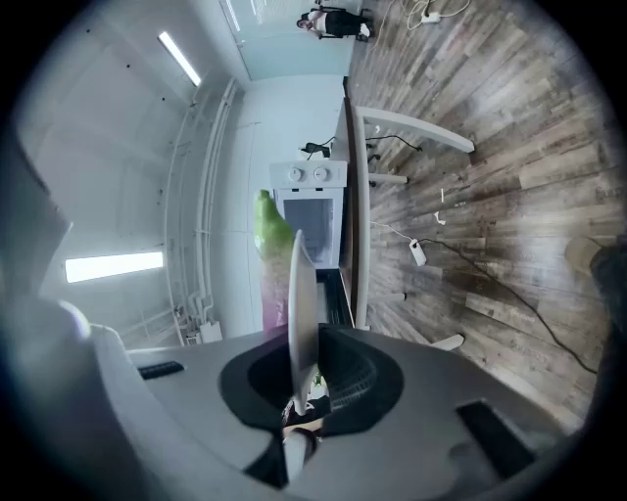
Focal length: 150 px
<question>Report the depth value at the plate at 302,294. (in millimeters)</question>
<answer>92 millimeters.</answer>
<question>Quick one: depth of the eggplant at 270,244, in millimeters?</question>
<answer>107 millimeters.</answer>
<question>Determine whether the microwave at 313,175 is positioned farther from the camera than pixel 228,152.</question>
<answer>No.</answer>
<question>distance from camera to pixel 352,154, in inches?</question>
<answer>16.7 inches.</answer>
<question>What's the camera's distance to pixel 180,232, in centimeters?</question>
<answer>217.3 centimeters.</answer>
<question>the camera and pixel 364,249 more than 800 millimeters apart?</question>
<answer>No.</answer>
